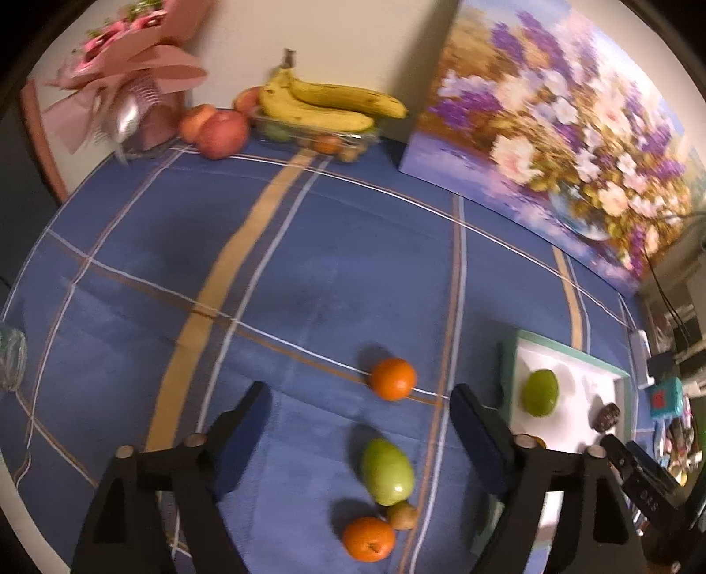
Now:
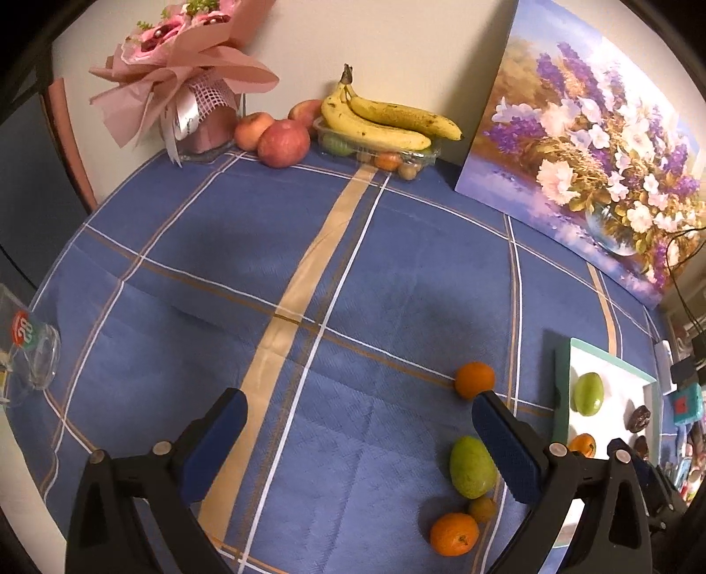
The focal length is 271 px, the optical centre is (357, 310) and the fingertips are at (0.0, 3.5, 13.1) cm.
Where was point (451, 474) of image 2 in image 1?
[362, 477]
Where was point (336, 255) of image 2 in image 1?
[256, 246]
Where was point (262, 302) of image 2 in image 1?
[183, 298]
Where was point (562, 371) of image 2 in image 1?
[508, 367]
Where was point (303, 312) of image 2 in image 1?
[218, 307]
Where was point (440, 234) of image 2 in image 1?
[373, 219]
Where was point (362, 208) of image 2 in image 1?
[291, 195]
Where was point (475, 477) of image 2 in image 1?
[382, 484]
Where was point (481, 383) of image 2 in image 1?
[400, 380]
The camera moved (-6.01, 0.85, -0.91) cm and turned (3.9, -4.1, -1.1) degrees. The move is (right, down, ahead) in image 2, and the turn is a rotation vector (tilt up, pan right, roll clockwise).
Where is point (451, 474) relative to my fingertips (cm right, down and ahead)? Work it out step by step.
In image 1: (362, 477)
Lens distortion: too large to triangulate
Estimated depth ≈ 17.5 cm
Right of the camera ≈ 7.4 cm
Down from the camera ≈ 12.8 cm
Offset = (right, down, depth) − fingertips = (7.4, 12.8, 17.5) − (0.0, 3.5, 13.1) = (7.4, 9.3, 4.4) cm
Would closing now pinch that exact spot? no
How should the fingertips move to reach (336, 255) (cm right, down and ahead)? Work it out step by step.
In image 1: (256, 246)
Lens distortion: too large to triangulate
Estimated depth ≈ 27.3 cm
Right of the camera ≈ -2.1 cm
Down from the camera ≈ -5.7 cm
Offset = (right, down, depth) − fingertips = (-2.1, -5.7, 27.3) − (0.0, 3.5, 13.1) = (-2.1, -9.2, 14.2) cm
Would closing now pinch that exact spot? no
